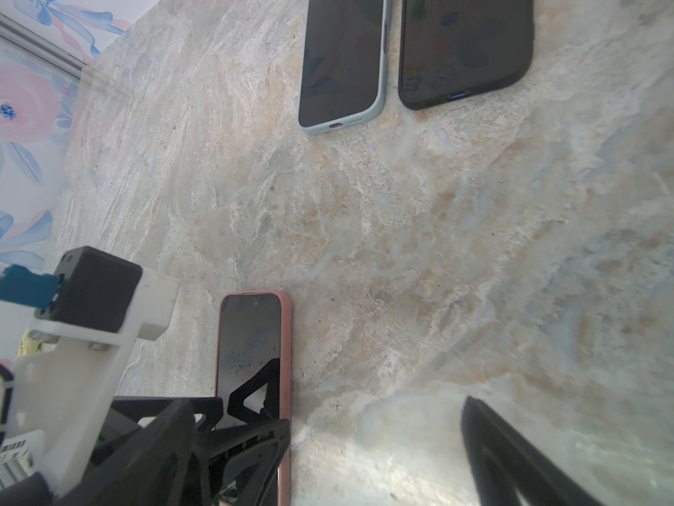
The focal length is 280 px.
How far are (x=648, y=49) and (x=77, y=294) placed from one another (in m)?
0.27

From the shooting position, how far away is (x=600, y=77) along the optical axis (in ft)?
0.47

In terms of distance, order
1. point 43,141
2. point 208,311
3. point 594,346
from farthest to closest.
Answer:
point 43,141 > point 208,311 > point 594,346

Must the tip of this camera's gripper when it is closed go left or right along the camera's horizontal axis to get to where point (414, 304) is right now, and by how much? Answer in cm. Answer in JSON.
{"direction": "right", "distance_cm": 5.0}

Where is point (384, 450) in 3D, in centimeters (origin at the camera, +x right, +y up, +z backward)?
(2.8, -11.0, -16.9)

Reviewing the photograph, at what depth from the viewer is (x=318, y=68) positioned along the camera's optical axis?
0.23 meters

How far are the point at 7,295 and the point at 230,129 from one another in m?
0.23

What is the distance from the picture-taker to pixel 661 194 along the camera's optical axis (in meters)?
0.13

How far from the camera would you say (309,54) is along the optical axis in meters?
0.23

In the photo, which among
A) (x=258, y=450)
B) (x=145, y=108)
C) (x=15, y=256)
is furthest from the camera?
(x=15, y=256)

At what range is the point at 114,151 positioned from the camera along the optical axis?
0.44 meters

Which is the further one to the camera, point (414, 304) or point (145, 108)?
point (145, 108)

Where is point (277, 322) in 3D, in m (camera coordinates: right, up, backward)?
(-0.045, -0.048, -0.210)

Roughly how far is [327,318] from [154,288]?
109 mm

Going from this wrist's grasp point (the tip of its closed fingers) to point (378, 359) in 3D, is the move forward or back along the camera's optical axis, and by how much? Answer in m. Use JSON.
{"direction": "forward", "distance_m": 0.085}

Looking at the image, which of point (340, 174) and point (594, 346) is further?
point (340, 174)

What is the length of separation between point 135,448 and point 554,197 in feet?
0.63

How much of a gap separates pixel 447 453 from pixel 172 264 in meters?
0.30

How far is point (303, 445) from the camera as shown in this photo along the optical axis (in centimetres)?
19.7

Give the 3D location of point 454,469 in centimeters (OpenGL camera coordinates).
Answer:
(6.2, -10.6, -15.0)

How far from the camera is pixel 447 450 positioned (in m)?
0.15

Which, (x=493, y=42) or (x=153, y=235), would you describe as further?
(x=153, y=235)

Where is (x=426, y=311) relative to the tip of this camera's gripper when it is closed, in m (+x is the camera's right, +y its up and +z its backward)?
(0.057, 0.018, -0.075)

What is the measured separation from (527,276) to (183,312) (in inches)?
11.53

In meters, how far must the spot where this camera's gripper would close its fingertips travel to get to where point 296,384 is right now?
0.12

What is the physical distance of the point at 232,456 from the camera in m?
0.13

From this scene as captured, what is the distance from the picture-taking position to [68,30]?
1.749ft
